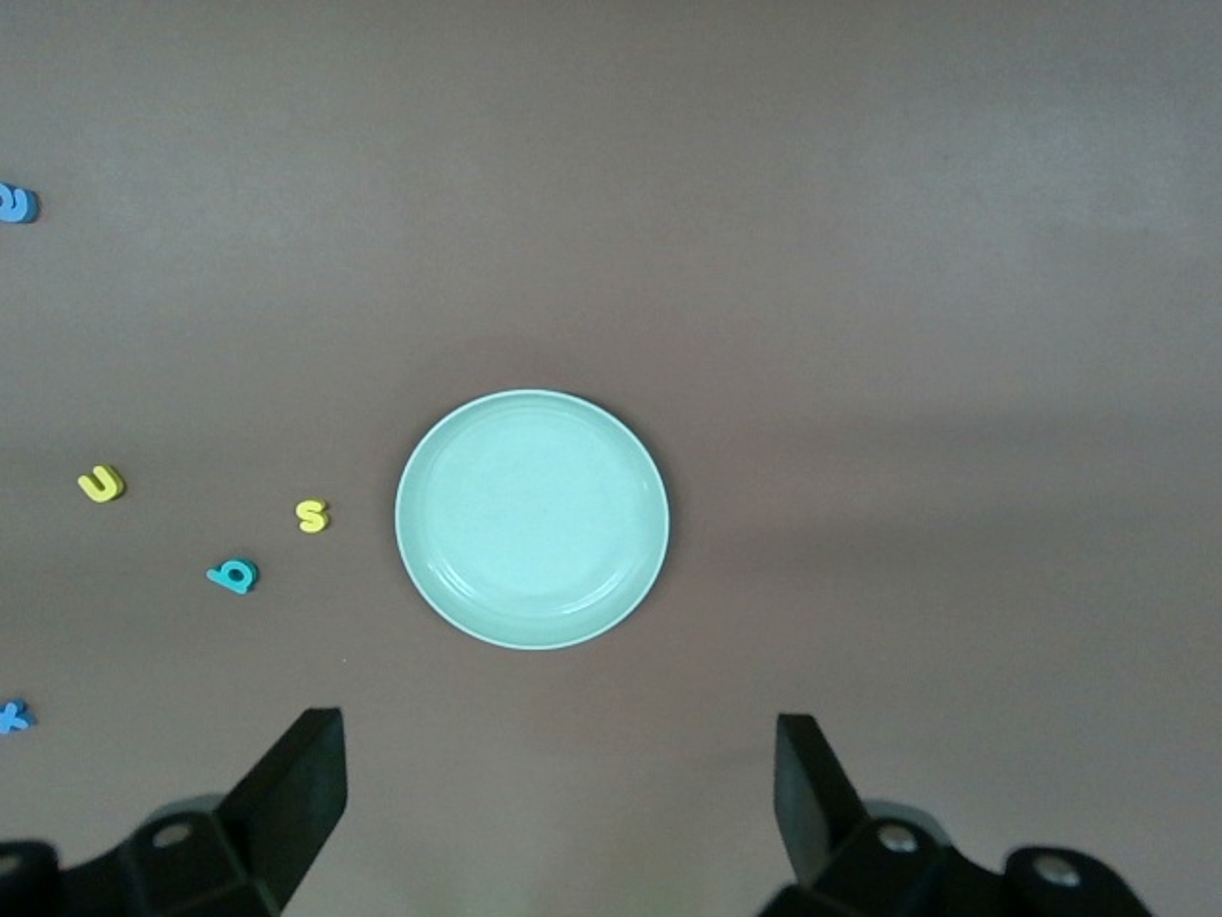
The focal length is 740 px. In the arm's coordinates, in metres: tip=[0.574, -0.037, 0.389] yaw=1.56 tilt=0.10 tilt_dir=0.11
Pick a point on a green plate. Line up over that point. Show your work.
Green plate: at (533, 518)
Going straight down, the gripper lands at: (589, 434)
Gap right in the picture ≈ -0.043 m
Gap up in the picture ≈ -0.064 m
Picture right, in the arm's axes = (cos(yaw), sin(yaw)) = (cos(1.56), sin(1.56)) = (0.011, 1.000)
Picture up, in the arm's axes = (-sin(yaw), cos(yaw)) = (-1.000, 0.011)
Move = gap right × picture right + gap up × picture up = -0.043 × (0.011, 1.000) + (-0.064) × (-1.000, 0.011) = (0.064, -0.044) m
Target = tip + move = (0.574, -0.037) + (0.064, -0.044) = (0.638, -0.081) m
Distance to move = √(0.064² + (-0.044)²) = 0.078 m
Already lined up (within 0.02 m)? 0.078 ≥ 0.02, so no
